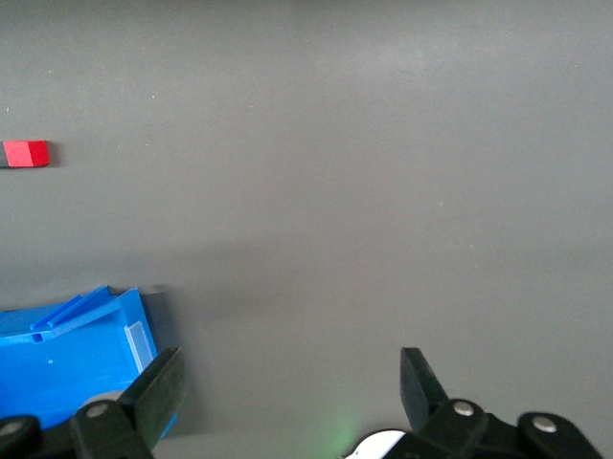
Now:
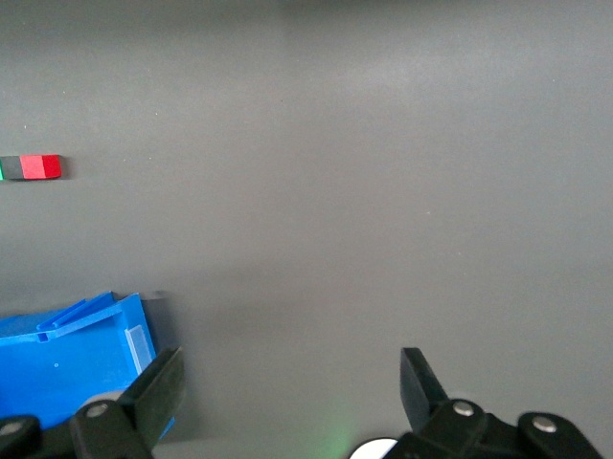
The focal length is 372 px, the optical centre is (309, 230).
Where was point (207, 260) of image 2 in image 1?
[209, 253]
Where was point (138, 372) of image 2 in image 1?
[139, 371]
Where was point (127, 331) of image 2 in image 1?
[127, 328]
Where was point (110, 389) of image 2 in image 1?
[109, 388]
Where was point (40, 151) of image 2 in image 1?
[26, 136]
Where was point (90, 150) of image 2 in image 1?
[81, 136]
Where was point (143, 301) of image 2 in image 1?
[142, 296]
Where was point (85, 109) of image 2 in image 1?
[75, 91]
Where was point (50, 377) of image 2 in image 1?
[44, 373]
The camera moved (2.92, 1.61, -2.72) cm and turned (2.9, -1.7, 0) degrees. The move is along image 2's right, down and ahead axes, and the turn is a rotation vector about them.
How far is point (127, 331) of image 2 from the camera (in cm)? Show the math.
Match in image 1: (127, 328)
Lens distortion: small
With the camera's turn undone = (127, 328) rotated by (-2.9, 1.7, 0) degrees = (138, 347)
Disparity in y = 347 − 331 = 16 px
Pixels from centre = 347 − 230 = 117 px
Depth = (focal length × move down − pixels from centre × move ahead) ÷ disparity = (372 × 1.61 − 117 × (-2.72)) ÷ 16 = (598.92 − (-318.24)) ÷ 16 = 917.16 ÷ 16 = 57.3 cm
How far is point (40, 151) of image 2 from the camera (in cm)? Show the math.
Match in image 1: (26, 136)
Lens distortion: small
With the camera's turn undone = (26, 136) rotated by (-2.9, 1.7, 0) degrees = (46, 158)
Disparity in y = 158 − 151 = 7 px, too small to triangulate
Estimated depth ≈ 59.4 cm
